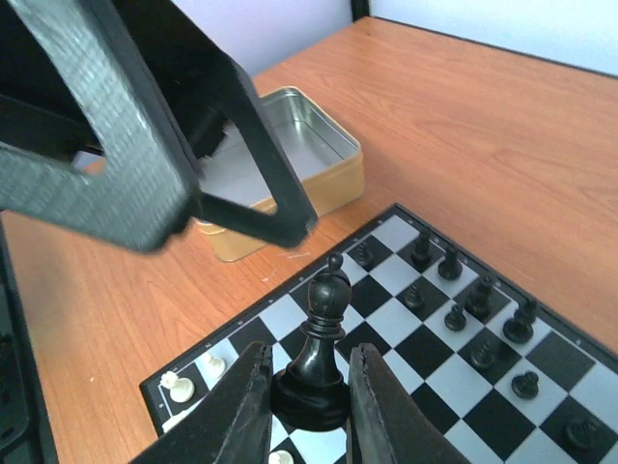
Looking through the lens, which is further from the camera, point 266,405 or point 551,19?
point 551,19

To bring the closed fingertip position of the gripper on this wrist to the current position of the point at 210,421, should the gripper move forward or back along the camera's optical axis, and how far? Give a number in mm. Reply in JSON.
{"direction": "back", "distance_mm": 39}

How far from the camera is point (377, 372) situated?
0.244ft

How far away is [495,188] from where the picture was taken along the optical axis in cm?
38.6

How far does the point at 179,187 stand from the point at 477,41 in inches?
27.90

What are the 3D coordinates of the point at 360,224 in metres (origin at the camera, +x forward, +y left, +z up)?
(0.389, -0.053, 0.006)

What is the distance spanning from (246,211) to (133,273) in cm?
31.6

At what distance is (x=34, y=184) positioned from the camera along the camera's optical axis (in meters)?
0.064

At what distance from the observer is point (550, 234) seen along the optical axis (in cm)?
33.9

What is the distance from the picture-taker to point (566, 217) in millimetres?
347

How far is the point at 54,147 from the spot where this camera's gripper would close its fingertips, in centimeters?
10.4

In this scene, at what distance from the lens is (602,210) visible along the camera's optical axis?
34.4 cm

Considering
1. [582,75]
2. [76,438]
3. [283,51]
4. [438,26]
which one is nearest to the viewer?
[76,438]

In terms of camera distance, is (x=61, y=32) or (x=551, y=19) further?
(x=551, y=19)

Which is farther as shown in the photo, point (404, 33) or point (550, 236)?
point (404, 33)

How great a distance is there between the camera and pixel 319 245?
0.382 metres

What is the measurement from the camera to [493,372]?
0.258 meters

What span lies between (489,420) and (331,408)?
20.7 centimetres

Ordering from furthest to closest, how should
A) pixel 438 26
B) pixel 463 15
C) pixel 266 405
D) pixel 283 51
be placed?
pixel 283 51
pixel 438 26
pixel 463 15
pixel 266 405

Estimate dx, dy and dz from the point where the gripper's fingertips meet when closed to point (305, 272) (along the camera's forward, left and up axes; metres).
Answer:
(0.249, 0.004, -0.005)

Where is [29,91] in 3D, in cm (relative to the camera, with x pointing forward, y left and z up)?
(11.0, 8.2, 4.1)

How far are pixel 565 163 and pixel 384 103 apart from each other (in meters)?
0.236

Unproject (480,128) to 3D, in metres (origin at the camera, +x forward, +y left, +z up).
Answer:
(0.452, -0.207, 0.123)

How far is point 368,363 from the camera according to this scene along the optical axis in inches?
3.06

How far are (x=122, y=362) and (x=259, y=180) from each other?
0.246 m

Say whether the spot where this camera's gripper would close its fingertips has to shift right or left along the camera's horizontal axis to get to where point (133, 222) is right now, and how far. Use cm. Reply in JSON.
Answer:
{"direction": "left", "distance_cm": 3.0}
